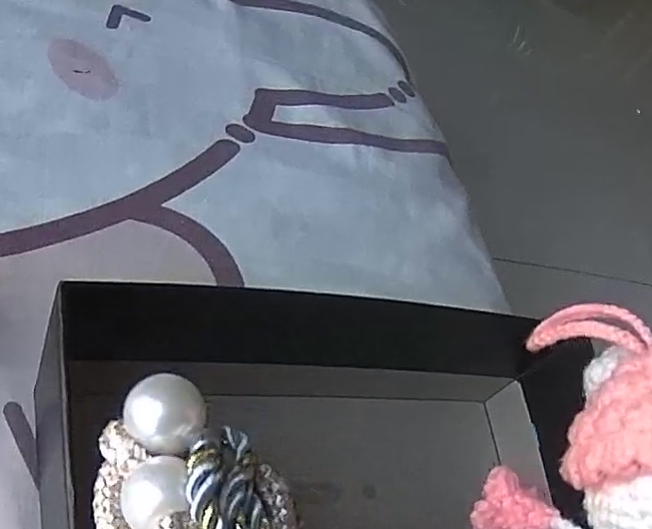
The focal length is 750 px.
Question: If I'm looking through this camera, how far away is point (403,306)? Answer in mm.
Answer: 244 mm

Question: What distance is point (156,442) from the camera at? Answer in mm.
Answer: 140 mm

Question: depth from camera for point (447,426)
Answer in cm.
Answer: 30.6 cm

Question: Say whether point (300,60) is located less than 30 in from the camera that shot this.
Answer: yes

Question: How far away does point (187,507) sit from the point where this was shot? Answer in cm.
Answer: 13.5 cm

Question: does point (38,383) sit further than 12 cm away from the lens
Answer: yes

